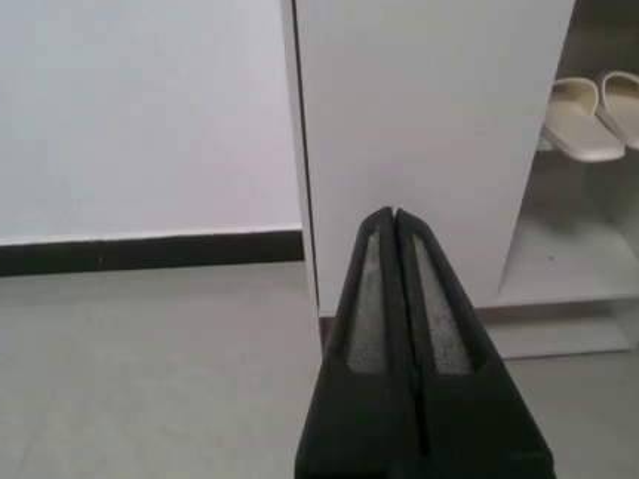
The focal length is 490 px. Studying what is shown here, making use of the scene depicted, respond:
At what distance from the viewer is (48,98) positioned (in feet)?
2.104

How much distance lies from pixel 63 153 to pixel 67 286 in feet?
0.735

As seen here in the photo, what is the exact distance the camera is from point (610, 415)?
0.602 meters

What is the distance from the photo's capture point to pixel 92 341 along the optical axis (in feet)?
2.347

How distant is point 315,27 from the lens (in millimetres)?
364

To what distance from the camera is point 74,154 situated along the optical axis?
68.9 centimetres

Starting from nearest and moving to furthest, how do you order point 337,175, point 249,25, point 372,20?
point 372,20
point 337,175
point 249,25

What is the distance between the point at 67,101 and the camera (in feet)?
2.114

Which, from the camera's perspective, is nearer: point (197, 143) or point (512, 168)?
point (512, 168)

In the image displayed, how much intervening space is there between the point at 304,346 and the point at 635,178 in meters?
0.503

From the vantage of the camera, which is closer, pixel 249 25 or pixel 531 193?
pixel 249 25

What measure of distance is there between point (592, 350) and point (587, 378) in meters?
0.045

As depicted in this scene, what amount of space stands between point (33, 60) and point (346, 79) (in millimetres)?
441

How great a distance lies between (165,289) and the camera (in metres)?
0.778

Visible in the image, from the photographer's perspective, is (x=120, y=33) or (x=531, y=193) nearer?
(x=120, y=33)

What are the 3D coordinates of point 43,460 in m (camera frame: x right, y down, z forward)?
(-0.333, 0.267, 0.598)

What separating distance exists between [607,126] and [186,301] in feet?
2.020

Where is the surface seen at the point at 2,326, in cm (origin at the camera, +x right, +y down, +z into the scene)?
(-47.1, 13.0, 74.3)

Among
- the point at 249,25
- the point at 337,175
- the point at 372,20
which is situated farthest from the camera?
the point at 249,25

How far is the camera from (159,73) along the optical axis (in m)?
0.623

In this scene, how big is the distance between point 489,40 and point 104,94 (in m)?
0.488

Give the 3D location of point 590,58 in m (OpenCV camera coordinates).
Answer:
(0.360, -0.241, 0.617)

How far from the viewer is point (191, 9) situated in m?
0.579
